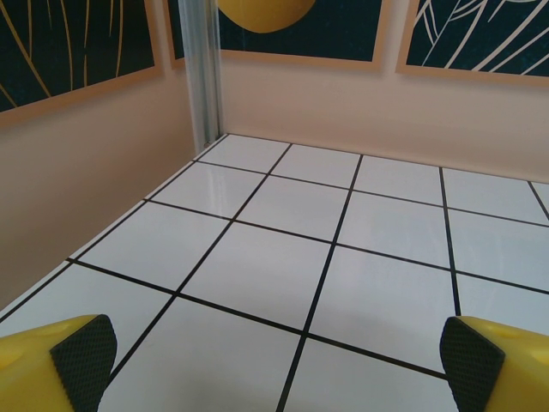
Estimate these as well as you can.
Compare the depth of the spot at column 383, row 139 and the spot at column 85, row 23. Which is farther?

I think the spot at column 383, row 139.

Need the farther of the spot at column 427, row 37 and the spot at column 394, row 394 from the camera.

The spot at column 427, row 37 lies farther out.

how far is it the spot at column 505, row 304 to the spot at column 427, row 37

Around 31.0 centimetres, point to point.

Roughly how far is the spot at column 383, row 139 from the spot at column 85, row 23 in the actual scene?

It's about 37.2 centimetres.

Checking: how far is the spot at column 505, row 304 from my camera right now?

It's 25.0 centimetres away.

So how far away from us is the spot at column 383, row 262 in this picture?

It's 28.7 centimetres away.

What depth does the camera see the spot at column 184, row 236 at?

Around 31.3 centimetres.

